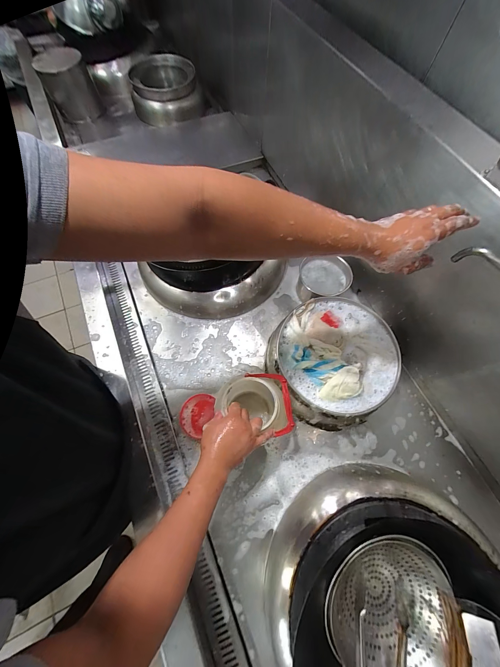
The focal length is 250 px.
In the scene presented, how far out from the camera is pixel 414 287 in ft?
2.216

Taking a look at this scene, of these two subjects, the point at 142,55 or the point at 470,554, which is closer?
the point at 470,554

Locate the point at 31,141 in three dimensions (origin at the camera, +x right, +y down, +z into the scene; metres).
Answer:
(-0.173, -0.152, 0.196)

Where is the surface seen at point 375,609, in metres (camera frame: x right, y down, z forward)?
(0.256, 0.564, 0.508)

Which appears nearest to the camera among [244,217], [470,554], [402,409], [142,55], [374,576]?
[244,217]

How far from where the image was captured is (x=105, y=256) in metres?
0.266

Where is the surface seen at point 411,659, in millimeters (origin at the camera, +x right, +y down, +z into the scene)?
(304, 614, 467)

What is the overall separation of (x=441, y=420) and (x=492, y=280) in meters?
0.452

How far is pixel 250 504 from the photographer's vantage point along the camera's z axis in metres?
0.667

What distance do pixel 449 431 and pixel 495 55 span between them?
35.92 inches

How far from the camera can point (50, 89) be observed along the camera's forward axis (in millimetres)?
1155

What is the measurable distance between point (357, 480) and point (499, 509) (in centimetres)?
41.4

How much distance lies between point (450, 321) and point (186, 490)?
0.717 m

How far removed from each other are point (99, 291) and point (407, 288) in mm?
966

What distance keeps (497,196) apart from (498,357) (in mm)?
337

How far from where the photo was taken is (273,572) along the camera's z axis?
24.32 inches

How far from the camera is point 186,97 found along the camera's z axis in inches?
48.94

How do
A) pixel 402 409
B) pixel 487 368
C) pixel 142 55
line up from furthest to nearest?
pixel 142 55, pixel 402 409, pixel 487 368

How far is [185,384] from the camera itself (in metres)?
0.786

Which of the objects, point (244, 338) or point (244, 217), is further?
point (244, 338)

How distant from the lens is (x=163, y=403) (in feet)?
2.507

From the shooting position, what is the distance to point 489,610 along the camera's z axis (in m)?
0.452

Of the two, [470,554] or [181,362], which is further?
[181,362]
